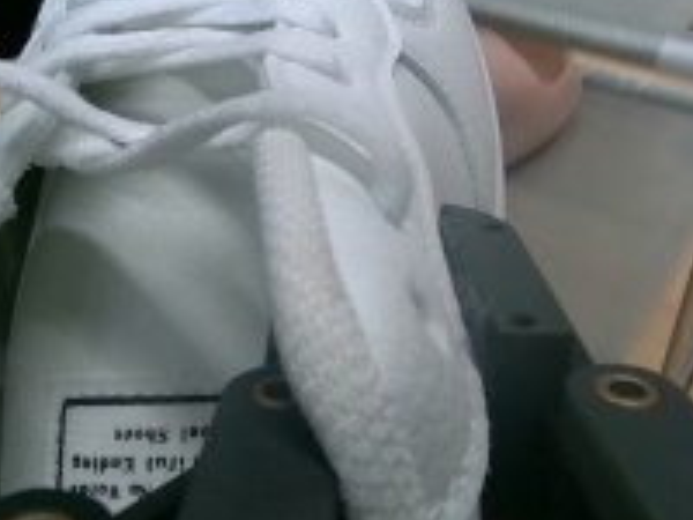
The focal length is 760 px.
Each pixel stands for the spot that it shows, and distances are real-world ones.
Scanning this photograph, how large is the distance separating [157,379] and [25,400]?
19 mm

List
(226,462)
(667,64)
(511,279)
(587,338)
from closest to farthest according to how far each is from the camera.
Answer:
1. (226,462)
2. (511,279)
3. (667,64)
4. (587,338)

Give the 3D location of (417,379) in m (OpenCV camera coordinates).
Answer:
(0.007, 0.011, 0.073)

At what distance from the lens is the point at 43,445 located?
0.099 metres

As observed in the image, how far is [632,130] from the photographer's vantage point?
482 mm

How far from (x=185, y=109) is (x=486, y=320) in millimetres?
49

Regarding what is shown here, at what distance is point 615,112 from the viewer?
497 mm

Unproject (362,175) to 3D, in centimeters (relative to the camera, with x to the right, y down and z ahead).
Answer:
(0.2, -1.0, 8.9)

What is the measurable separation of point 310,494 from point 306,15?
0.071m

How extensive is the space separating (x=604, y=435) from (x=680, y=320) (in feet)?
0.755

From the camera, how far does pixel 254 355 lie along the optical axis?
0.101 m

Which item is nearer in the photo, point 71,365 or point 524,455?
point 524,455

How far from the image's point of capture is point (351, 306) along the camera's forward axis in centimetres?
7.1

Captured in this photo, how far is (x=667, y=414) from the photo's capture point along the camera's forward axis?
69 millimetres

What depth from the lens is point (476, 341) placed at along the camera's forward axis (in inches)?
3.30

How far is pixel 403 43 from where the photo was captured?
0.124 metres

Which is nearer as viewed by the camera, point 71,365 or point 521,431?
point 521,431

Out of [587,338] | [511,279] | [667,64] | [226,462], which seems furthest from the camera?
[587,338]

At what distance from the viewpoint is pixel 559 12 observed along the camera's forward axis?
0.239 m

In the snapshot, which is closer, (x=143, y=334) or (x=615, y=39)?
(x=143, y=334)

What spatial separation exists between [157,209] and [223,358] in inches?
0.92

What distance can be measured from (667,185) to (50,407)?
1.367 ft

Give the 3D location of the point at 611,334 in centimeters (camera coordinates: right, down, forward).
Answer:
(13.2, 3.7, 37.6)
